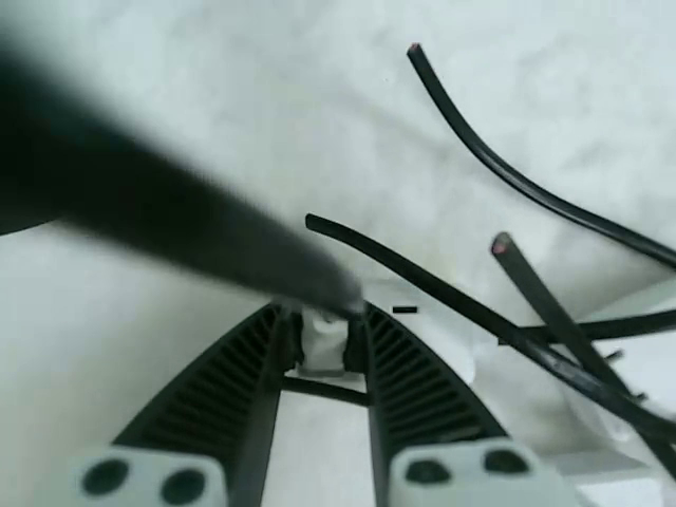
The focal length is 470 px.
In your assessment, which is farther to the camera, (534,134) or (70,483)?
(534,134)

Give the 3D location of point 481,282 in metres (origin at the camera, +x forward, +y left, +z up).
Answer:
(0.135, -0.037, -0.008)

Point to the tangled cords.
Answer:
(496, 170)

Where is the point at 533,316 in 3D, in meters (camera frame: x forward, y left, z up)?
(0.134, -0.052, -0.018)

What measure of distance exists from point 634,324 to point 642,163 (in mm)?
51

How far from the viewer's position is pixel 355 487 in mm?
130

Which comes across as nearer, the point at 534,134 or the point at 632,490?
the point at 632,490

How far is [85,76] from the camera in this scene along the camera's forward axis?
14.1cm

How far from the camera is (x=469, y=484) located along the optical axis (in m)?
0.070

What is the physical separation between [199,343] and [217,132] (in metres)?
0.061

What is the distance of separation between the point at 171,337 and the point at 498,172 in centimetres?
10.4

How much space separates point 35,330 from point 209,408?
0.075 m

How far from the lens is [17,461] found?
0.131 meters

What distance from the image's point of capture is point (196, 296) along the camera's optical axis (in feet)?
0.441

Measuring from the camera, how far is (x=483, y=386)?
0.437 feet

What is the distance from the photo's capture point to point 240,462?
0.080 meters

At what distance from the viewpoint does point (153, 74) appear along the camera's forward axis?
0.141 m
